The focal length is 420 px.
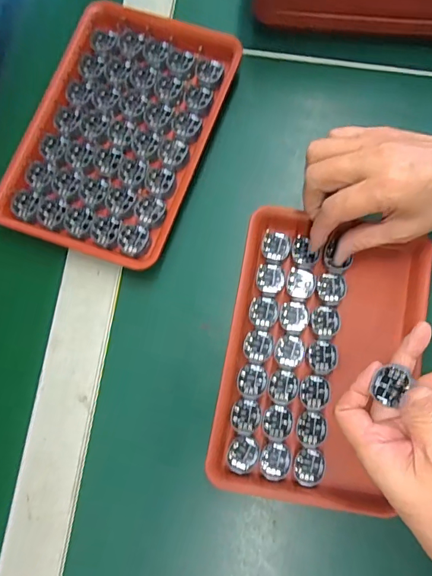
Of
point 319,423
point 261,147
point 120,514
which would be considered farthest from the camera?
point 261,147

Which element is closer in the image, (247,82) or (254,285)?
(254,285)

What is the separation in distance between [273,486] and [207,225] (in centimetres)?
22.9

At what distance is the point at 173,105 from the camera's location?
16.49 inches

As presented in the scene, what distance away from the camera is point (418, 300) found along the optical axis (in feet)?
1.135

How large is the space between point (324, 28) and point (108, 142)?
0.758 feet

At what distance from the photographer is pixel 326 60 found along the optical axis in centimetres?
43.3

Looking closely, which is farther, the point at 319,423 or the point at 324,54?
the point at 324,54

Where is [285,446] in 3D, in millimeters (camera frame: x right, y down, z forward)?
(56, 128, 319)

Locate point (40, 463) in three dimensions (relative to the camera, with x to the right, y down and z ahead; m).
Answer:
(-0.142, 0.143, 0.338)

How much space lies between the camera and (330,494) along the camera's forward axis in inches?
11.94

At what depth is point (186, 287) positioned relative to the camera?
0.375 metres

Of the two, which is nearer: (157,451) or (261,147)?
(157,451)

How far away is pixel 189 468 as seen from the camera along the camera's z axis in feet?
1.147

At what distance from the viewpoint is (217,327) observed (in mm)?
373

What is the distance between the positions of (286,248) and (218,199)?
0.256 ft

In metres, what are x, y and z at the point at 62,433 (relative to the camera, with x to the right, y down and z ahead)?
(-0.127, 0.122, 0.348)

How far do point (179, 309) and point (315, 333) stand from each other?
0.120m

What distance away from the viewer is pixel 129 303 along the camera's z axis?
14.41 inches

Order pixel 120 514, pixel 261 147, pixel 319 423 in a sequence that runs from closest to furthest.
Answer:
pixel 319 423 → pixel 120 514 → pixel 261 147

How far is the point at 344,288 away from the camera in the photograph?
1.157 ft

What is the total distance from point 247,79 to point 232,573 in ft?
1.454

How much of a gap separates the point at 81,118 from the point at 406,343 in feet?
1.147
